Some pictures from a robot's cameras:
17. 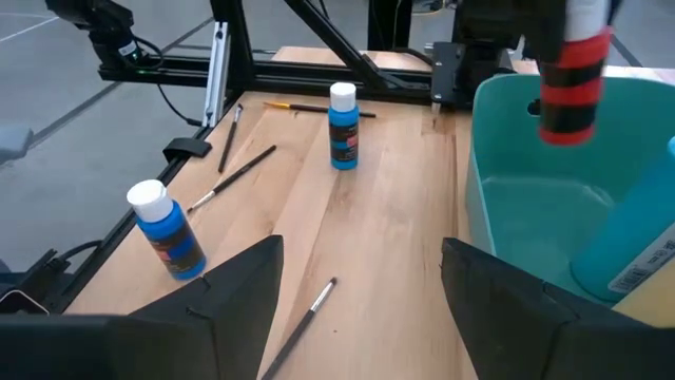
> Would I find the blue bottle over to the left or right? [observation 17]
left
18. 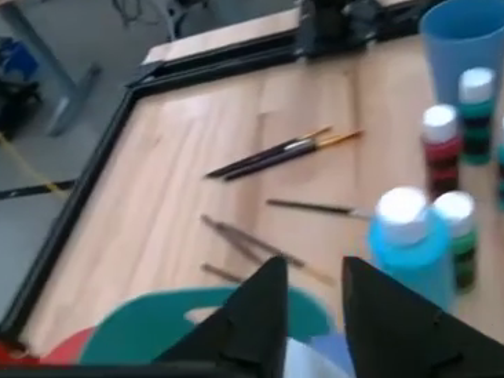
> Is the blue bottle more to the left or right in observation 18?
right
